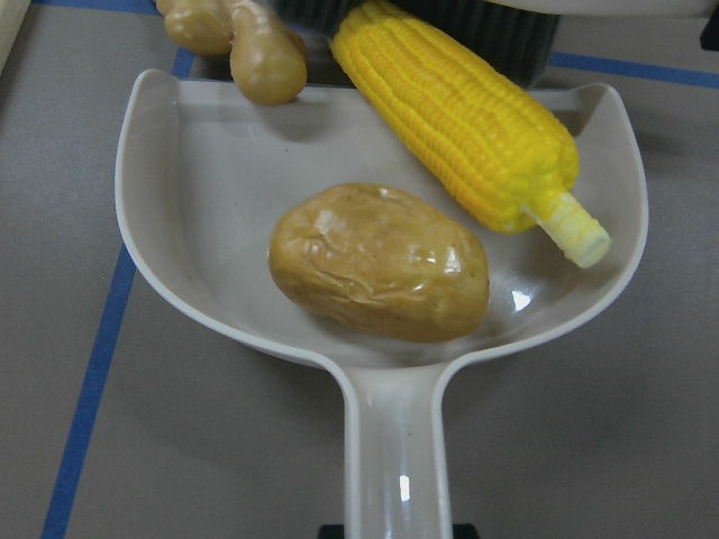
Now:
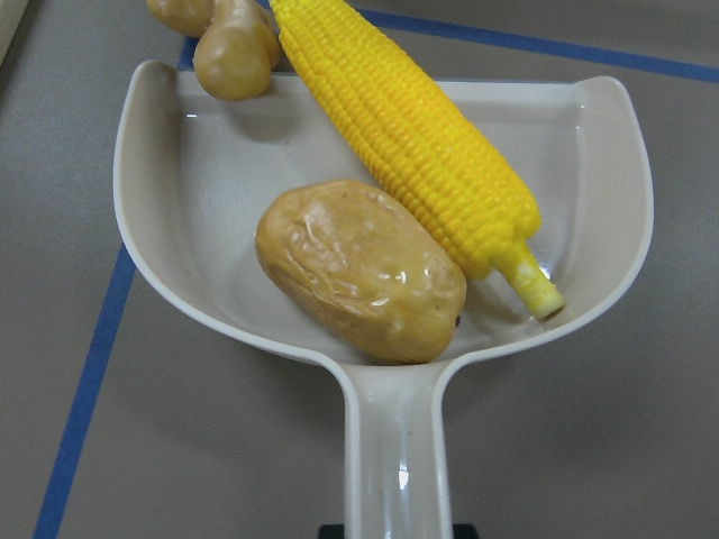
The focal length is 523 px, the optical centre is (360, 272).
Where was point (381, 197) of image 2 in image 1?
moved
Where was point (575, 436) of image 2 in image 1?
[568, 438]
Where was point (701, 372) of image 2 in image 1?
[691, 371]
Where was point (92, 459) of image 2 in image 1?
[93, 475]
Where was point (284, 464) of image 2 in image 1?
[282, 474]
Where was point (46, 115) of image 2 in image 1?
[41, 137]
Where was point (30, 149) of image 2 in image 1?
[26, 171]
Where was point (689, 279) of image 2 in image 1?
[676, 280]
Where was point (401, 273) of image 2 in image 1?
moved
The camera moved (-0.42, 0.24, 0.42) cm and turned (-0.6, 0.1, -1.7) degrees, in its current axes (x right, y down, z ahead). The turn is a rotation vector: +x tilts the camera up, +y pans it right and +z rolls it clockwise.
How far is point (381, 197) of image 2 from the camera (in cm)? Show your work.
Match in image 1: it moved, so can't triangulate
Estimated depth ≈ 20.8 cm
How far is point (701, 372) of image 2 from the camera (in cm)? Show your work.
Match in image 1: (691, 371)
Lens distortion: small
Without the rotation = (691, 371) rotated by (0.6, -0.1, 1.7) degrees = (686, 375)
Shift in x = 686 - 701 = -15 px
Pixels from centre = 686 - 360 = 326 px
Depth = (focal length × move right - pixels from centre × move ahead) / shift = (523 × (-0.42) - 326 × 0.42) / (-15) = (-219.66 - 136.92) / (-15) = -356.58 / (-15) = 23.8 cm
